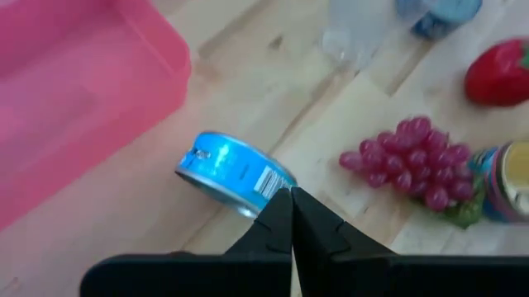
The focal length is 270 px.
Prompt: How far apart sideways are the gripper tips and the blue tin can at (234,171), and in what direction in inches?
Response: Left by 1.1 in

Prompt: How far should the end effector advance along its axis to be level with the blue tin can at (234,171) in inches?
Response: Roughly 1.8 in

